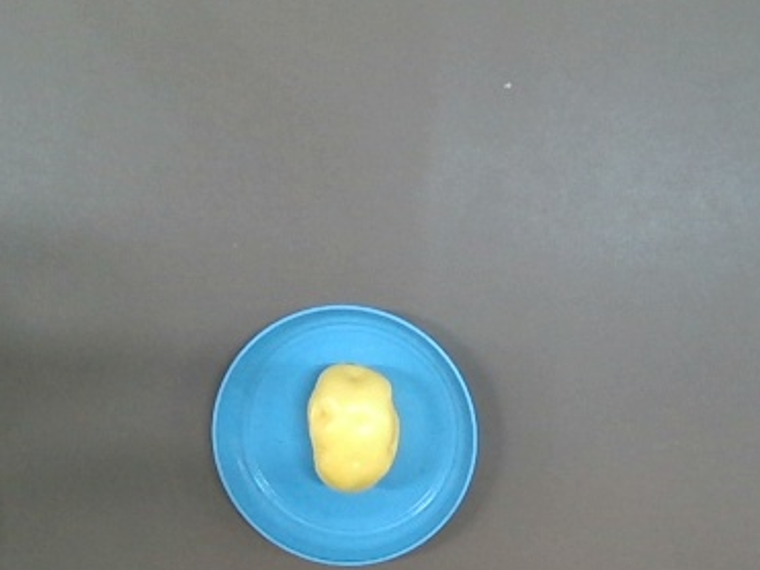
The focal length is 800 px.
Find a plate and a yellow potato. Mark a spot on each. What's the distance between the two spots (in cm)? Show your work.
Plate: pixel (328, 525), depth ≈ 61.4 cm
Yellow potato: pixel (351, 411), depth ≈ 55.3 cm
Difference in the image plane ≈ 9.5 cm
Depth difference = 61.4 − 55.3 = 6.1 cm
Distance = √(difference in the image plane² + depth difference²) = √(9.5² + 6.1²) = 11.3 cm
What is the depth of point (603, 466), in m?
0.610
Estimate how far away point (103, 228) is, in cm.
59.2
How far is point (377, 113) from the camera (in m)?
0.575
